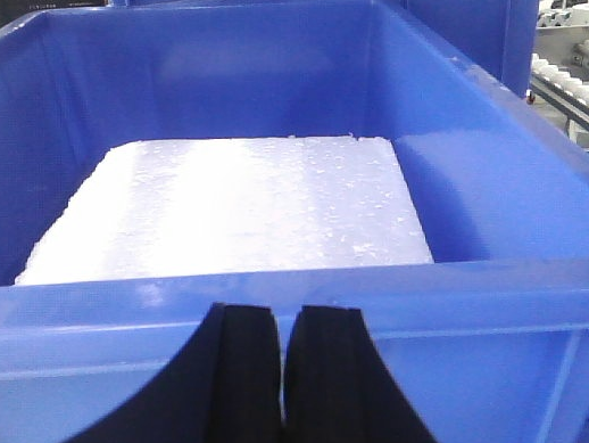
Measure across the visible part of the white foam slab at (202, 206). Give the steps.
Actual span: about 24.7 cm
Edge pixels: (61, 214), (410, 195)
Span in the image = sqrt((410 - 61)^2 + (214 - 195)^2) = 350 px
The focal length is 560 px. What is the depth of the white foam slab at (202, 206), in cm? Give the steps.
Depth = focal length * actual span / span in the image = 560 * 24.7 / 350 = 39.5 cm
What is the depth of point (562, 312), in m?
0.17
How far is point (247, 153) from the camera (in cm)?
47.0
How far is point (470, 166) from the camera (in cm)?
32.4
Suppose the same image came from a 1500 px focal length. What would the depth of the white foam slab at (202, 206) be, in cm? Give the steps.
Depth = focal length * actual span / span in the image = 1500 * 24.7 / 350 = 105.9 cm
